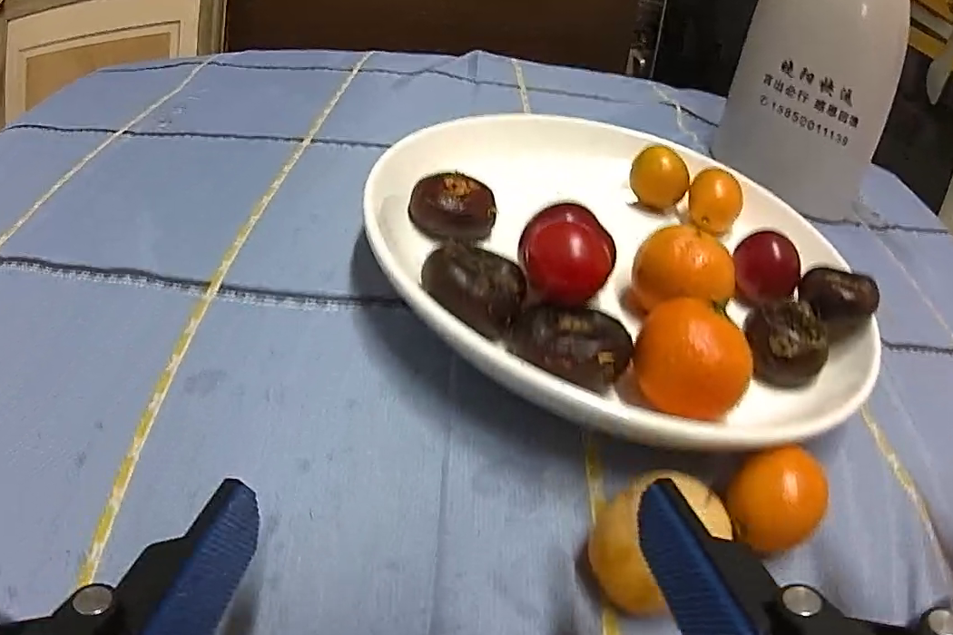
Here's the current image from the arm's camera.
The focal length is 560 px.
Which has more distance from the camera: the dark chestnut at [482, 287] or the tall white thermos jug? The tall white thermos jug.
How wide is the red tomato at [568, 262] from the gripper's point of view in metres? Approx. 0.034 meters.
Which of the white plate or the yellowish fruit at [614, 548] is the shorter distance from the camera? The yellowish fruit.
